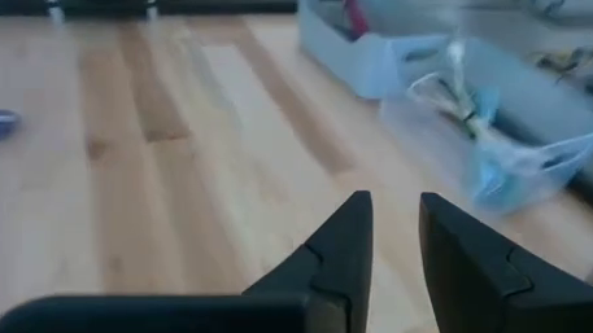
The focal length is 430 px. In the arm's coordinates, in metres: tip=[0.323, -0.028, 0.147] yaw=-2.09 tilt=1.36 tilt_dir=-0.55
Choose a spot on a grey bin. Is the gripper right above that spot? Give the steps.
Grey bin: at (362, 61)
Where the gripper would land: below the picture
Error right in the picture ≈ 0.008 m
Error up in the picture ≈ 0.357 m
Picture right, in the arm's axes = (cos(yaw), sin(yaw)) = (cos(-2.09), sin(-2.09)) = (-0.496, -0.868)
Picture up, in the arm's axes = (-sin(yaw), cos(yaw)) = (0.868, -0.496)
Move = error right × picture right + error up × picture up = 0.008 × (-0.496, -0.868) + 0.357 × (0.868, -0.496) = (0.306, -0.184) m
New position = tip + move = (0.323, -0.028) + (0.306, -0.184) = (0.629, -0.212) m
Distance to move = √(0.306² + (-0.184)²) = 0.357 m
Lined up (within 0.02 m)? 0.357 ≥ 0.02, so no
